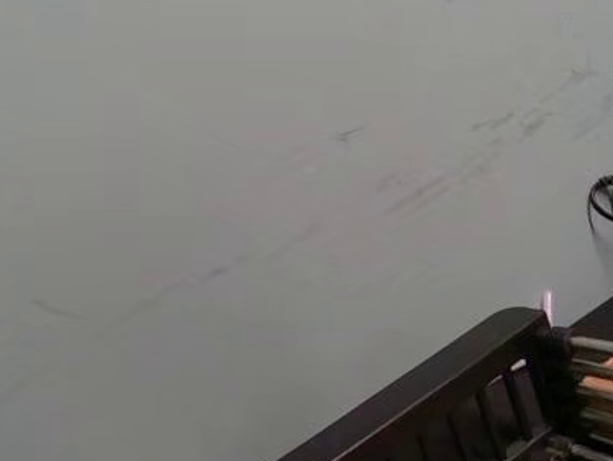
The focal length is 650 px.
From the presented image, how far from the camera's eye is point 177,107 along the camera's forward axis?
39.2 centimetres

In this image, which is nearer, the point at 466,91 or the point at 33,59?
the point at 33,59

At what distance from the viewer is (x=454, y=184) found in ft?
1.639

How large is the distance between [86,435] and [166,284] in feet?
0.334

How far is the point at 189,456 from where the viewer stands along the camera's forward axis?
0.404m

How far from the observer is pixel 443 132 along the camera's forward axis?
0.493m

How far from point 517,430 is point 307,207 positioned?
19.3cm

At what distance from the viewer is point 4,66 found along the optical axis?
1.125 feet

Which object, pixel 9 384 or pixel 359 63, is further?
pixel 359 63

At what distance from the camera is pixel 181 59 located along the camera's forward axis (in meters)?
0.391

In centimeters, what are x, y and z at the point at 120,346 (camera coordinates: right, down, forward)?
(-11.2, 7.0, 37.9)

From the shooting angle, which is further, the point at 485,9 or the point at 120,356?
the point at 485,9

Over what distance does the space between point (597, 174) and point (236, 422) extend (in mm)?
370

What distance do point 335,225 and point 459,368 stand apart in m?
0.127

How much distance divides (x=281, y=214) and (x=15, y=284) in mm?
170

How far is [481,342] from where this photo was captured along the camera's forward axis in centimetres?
40.6

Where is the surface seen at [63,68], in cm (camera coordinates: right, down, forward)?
(-13.6, -9.0, 35.7)

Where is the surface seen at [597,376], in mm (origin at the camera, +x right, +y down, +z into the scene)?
(166, 84, 381)

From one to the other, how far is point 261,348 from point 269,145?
133mm

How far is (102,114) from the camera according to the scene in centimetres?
36.9

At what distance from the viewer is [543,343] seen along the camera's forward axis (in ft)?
1.311
